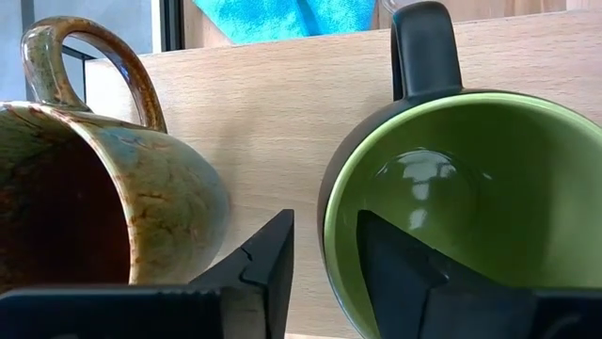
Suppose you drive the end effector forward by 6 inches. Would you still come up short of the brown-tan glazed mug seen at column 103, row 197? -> nope
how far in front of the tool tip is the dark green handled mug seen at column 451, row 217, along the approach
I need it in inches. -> 1.3 inches
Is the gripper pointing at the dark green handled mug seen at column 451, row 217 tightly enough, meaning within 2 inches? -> nope
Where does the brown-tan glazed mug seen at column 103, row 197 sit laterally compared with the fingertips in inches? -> left 5.0 inches
